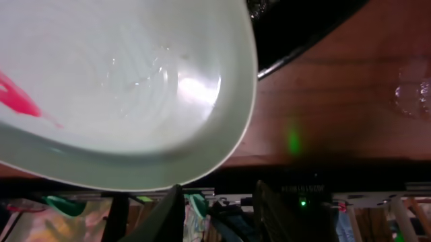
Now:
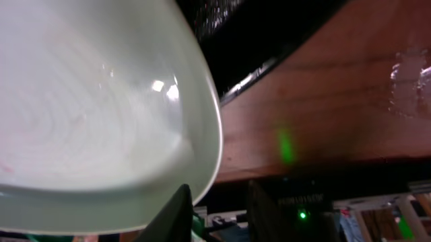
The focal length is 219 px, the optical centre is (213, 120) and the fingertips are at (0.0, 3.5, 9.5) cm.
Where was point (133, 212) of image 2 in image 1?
[153, 177]
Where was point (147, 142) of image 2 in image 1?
[181, 113]
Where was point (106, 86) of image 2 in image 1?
[161, 58]
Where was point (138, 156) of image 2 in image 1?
[170, 126]
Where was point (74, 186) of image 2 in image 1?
[109, 149]
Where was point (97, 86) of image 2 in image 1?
[153, 58]
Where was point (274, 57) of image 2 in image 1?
[301, 46]
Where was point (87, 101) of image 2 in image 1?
[142, 70]
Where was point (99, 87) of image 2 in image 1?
[154, 59]
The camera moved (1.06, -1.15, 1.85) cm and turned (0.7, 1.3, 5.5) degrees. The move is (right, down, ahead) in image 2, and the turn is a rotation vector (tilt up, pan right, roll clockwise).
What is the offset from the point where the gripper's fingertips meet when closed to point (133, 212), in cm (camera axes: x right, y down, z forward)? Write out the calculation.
In image 1: (153, 177)
Lens distortion: small
Corrected for the turn = (153, 177) rotated by (-0.7, -1.3, -5.5) degrees = (153, 186)
Disparity in y = 186 - 212 = -26 px
Pixels from centre = 186 - 120 = 66 px
Depth = (focal length * move down - pixels from centre * move ahead) / disparity = (219 * (-1.15) - 66 * 1.85) / (-26) = (-251.85 - 122.1) / (-26) = -373.95 / (-26) = 14.4 cm
Right of the camera = (x - centre x) * depth / focal length = (133 - 213) * 14.4 / 219 = -5.3 cm
Down from the camera = (y - centre y) * depth / focal length = (212 - 120) * 14.4 / 219 = 6.0 cm
Offset = (right, down, depth) - fingertips = (-5.3, 6.0, 14.4) - (0.0, 3.5, 9.5) = (-5.3, 2.5, 4.9) cm
Would the fingertips close on that exact spot? no
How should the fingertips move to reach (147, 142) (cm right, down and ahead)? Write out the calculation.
In image 1: (181, 113)
Lens distortion: small
Corrected for the turn = (181, 113) rotated by (-0.7, -1.3, -5.5) degrees = (176, 119)
Disparity in x = 176 - 147 = 29 px
Pixels from centre = 176 - 213 = -37 px
Depth = (focal length * move right - pixels from centre * move ahead) / disparity = (219 * 1.06 - (-37) * 1.85) / 29 = (232.14 - (-68.45)) / 29 = 300.59 / 29 = 10.4 cm
Right of the camera = (x - centre x) * depth / focal length = (147 - 213) * 10.4 / 219 = -3.1 cm
Down from the camera = (y - centre y) * depth / focal length = (142 - 120) * 10.4 / 219 = 1.0 cm
Offset = (right, down, depth) - fingertips = (-3.1, 1.0, 10.4) - (0.0, 3.5, 9.5) = (-3.1, -2.5, 0.9) cm
Would the fingertips close on that exact spot? no
